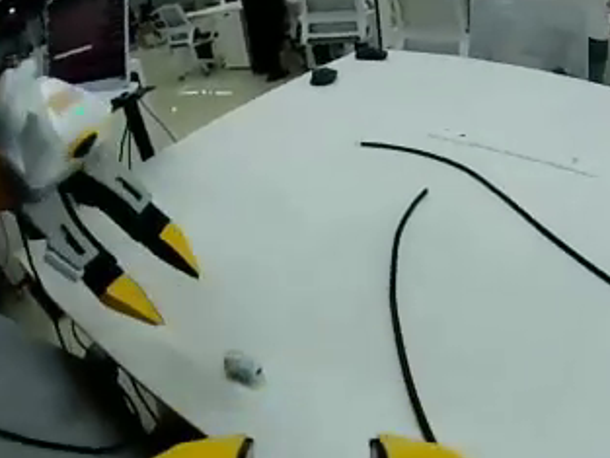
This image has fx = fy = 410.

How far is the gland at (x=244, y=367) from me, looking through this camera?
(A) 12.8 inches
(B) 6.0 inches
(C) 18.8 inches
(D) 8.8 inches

(A)

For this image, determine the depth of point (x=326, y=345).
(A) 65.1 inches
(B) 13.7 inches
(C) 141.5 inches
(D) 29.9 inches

(B)

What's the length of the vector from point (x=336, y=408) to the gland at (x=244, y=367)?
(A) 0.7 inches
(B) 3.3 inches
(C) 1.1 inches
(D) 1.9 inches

(B)

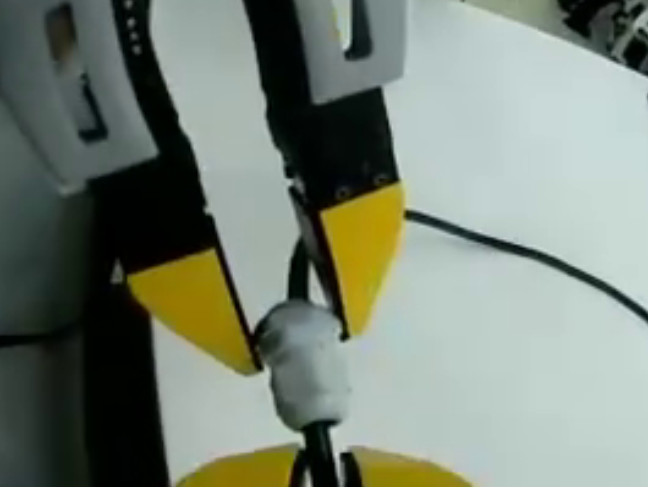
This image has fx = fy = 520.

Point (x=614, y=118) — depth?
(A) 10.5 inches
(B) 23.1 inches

(B)

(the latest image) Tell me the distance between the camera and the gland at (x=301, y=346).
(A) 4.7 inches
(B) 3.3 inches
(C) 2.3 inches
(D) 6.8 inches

(A)

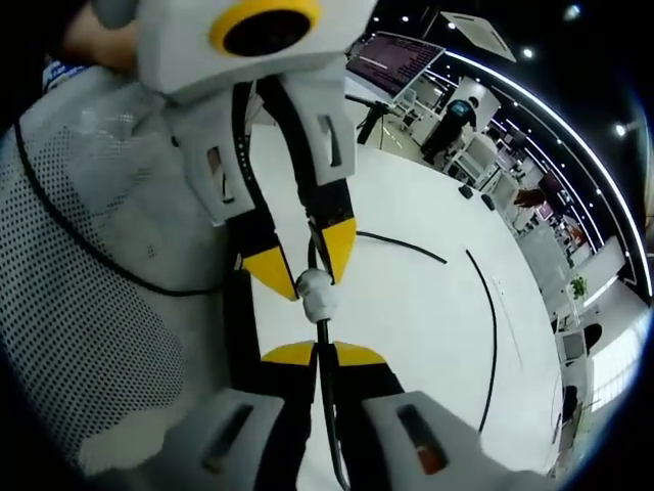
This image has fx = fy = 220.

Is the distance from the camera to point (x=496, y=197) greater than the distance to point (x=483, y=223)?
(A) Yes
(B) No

(A)

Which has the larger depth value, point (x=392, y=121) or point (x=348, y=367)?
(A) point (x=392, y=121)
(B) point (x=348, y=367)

(A)

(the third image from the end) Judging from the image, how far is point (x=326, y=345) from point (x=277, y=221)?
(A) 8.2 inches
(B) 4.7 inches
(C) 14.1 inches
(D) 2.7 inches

(A)

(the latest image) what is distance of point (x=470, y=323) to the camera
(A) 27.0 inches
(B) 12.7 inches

(B)

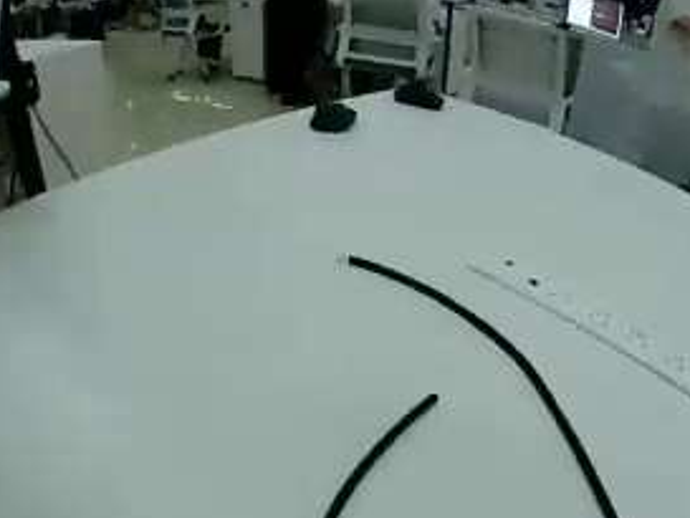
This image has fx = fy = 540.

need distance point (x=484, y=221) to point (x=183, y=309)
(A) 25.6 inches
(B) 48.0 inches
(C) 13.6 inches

(C)

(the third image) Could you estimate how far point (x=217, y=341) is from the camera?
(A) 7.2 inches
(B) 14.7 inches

(A)

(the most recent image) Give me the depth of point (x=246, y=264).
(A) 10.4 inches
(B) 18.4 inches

(B)

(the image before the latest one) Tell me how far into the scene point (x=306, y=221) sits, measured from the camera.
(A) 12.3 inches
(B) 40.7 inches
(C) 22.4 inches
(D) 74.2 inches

(A)

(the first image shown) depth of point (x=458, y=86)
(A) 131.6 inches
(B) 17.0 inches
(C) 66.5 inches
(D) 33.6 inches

(D)

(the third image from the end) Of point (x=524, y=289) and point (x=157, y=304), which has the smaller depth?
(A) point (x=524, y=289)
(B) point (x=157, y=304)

(B)

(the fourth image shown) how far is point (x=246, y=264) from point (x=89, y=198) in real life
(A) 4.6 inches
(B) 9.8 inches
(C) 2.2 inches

(B)

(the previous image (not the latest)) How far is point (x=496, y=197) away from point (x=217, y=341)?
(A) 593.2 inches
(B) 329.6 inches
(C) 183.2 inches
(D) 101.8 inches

(D)

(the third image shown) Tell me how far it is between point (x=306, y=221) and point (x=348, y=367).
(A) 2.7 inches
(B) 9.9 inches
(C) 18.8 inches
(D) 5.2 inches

(B)

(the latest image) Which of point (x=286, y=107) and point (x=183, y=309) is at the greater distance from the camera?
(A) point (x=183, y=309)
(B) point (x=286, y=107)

(B)

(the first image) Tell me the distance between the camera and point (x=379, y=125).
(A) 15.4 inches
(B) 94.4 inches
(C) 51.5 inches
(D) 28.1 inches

(D)

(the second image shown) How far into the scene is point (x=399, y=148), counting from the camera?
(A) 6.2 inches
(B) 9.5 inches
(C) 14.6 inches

(C)

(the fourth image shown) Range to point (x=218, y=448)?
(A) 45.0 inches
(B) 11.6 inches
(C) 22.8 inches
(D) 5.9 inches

(B)

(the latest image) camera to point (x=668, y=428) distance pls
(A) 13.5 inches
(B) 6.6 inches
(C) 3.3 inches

(A)

